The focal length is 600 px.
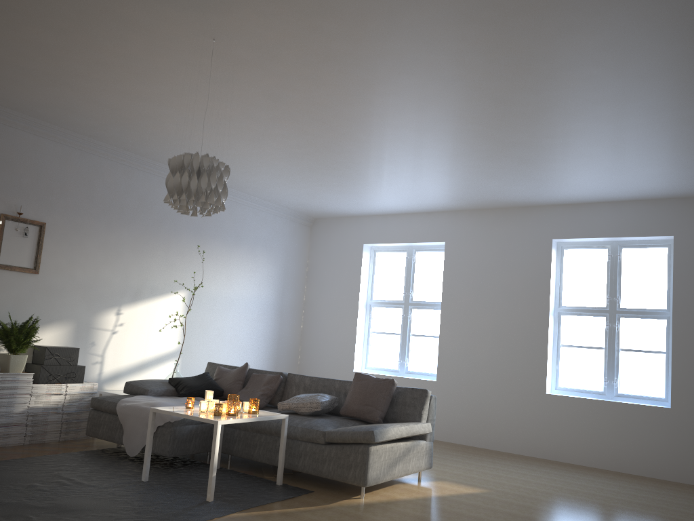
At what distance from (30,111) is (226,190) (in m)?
2.73

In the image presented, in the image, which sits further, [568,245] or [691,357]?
[568,245]

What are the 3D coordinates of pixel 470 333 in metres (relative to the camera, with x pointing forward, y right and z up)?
(7.12, 1.47, -0.75)

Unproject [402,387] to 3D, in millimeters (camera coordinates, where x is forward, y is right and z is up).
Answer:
(5036, 463, -985)

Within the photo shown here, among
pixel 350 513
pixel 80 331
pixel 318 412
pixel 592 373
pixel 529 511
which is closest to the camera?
pixel 350 513

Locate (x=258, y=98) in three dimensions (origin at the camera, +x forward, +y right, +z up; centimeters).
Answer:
(440, -65, 126)

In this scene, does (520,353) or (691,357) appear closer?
(691,357)

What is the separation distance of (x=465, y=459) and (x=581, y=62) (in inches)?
158

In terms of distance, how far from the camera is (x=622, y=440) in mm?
6069

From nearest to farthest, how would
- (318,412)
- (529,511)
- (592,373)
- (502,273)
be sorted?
(529,511) < (318,412) < (592,373) < (502,273)

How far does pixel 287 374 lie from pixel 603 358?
11.3 ft

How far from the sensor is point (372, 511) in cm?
389

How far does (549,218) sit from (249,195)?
3604mm

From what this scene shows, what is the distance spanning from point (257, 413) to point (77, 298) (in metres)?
2.46

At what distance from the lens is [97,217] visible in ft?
19.3

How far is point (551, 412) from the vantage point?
6.49m

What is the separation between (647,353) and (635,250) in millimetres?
1103

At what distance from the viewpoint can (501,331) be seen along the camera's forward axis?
22.7 feet

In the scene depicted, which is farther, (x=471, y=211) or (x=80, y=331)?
(x=471, y=211)

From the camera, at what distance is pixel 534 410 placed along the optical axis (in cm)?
659

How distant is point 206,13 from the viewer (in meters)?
3.29

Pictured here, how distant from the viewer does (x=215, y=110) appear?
473cm

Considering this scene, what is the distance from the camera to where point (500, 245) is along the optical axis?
707cm
